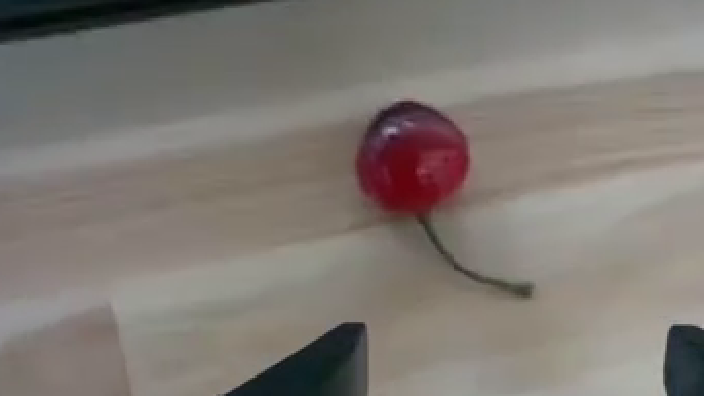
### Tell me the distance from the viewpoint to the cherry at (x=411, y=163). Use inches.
5.3 in

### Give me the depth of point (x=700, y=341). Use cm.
8.9 cm

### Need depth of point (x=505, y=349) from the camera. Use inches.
5.8 in

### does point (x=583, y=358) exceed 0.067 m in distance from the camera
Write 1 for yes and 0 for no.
1

